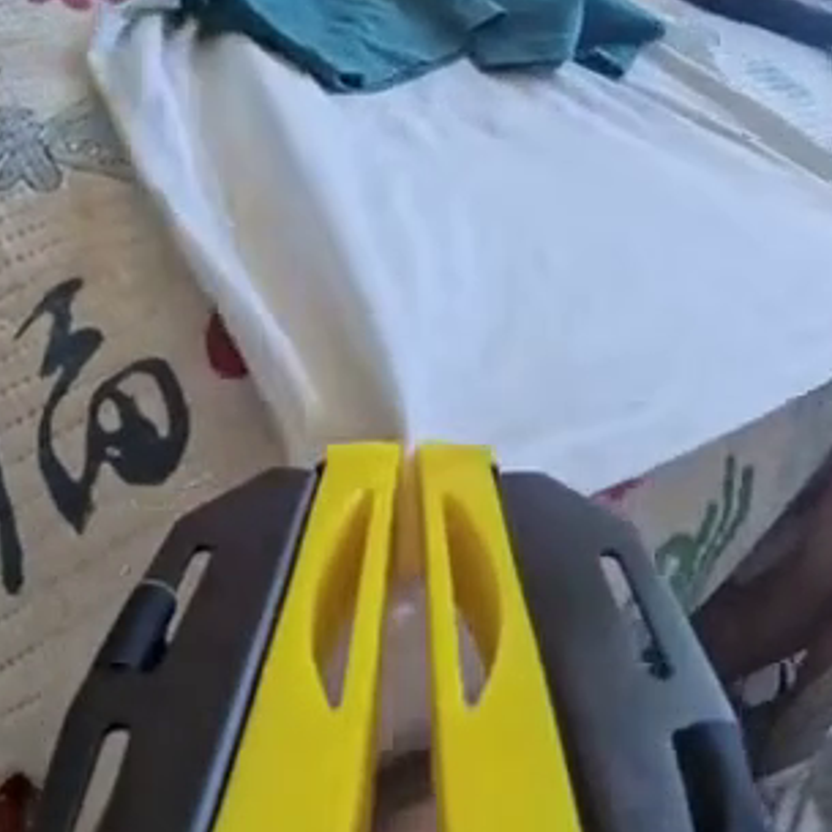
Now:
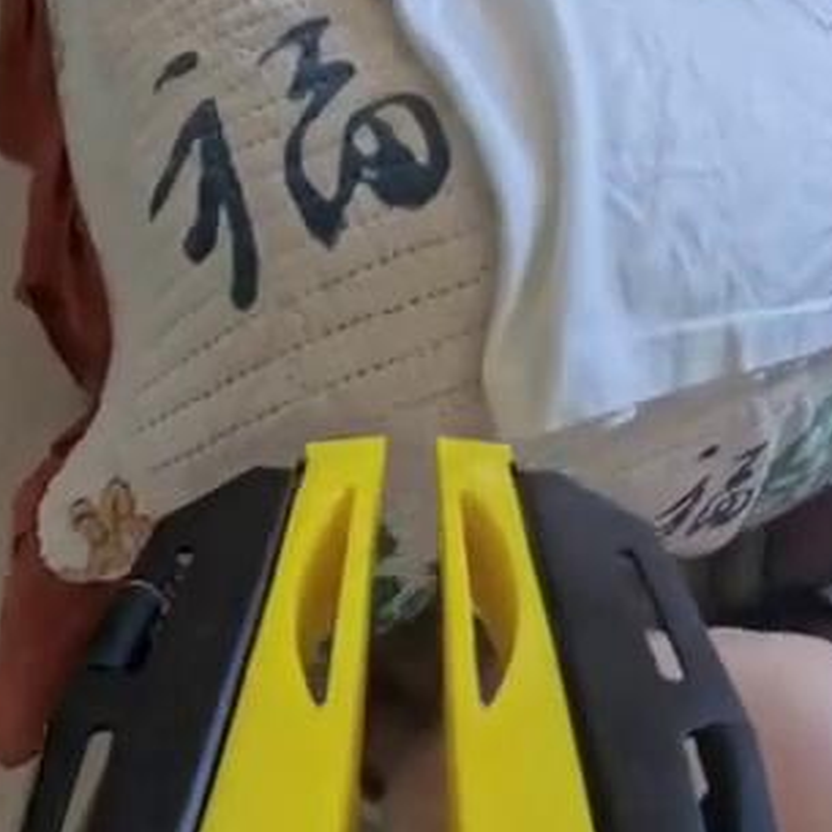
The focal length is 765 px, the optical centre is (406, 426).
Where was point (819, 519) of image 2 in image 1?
[714, 626]
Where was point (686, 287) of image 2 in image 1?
hidden
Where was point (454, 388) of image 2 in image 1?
hidden
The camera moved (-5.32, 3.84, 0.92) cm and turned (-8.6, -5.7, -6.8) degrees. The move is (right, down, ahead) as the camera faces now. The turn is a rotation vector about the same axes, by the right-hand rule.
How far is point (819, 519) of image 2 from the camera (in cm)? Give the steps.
Same point in image 1: (714, 626)
Lens distortion: too large to triangulate
Depth ≈ 69.6 cm
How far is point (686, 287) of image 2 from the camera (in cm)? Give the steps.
Same point in image 1: hidden, so can't triangulate
Depth ≈ 23.7 cm
